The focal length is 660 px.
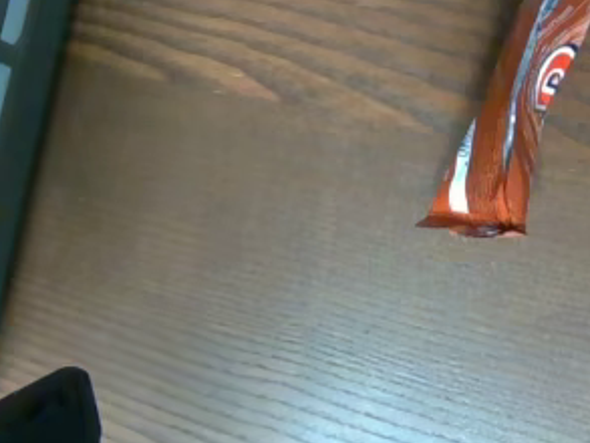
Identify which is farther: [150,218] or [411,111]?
[150,218]

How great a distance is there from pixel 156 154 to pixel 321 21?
0.355 feet

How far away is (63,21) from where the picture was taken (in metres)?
0.355

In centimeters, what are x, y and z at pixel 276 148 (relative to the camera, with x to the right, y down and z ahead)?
(-0.8, -3.7, 33.1)

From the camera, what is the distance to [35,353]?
0.366 metres

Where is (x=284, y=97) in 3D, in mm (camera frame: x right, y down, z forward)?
(-4, -62, 330)

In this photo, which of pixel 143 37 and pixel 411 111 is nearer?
pixel 411 111

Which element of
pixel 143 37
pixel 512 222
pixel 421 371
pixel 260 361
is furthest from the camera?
pixel 143 37

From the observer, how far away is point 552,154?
29.2 cm

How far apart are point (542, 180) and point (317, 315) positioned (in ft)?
0.413

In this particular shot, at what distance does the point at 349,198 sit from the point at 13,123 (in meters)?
0.163

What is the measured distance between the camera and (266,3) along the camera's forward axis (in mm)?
334

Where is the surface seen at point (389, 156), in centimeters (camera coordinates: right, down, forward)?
(4.6, -3.2, 31.4)

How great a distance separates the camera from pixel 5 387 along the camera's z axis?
369mm

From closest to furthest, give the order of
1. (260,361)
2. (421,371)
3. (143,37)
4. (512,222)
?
1. (512,222)
2. (421,371)
3. (260,361)
4. (143,37)

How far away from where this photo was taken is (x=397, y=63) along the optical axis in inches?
12.37

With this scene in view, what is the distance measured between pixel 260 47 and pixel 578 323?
0.205 metres

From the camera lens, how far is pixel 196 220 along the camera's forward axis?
34.2 centimetres

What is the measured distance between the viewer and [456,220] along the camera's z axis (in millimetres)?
269

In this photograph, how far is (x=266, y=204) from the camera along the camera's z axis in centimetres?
33.2

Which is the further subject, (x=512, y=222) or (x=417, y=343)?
(x=417, y=343)

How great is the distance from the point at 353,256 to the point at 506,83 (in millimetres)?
110

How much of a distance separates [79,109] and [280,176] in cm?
11.6
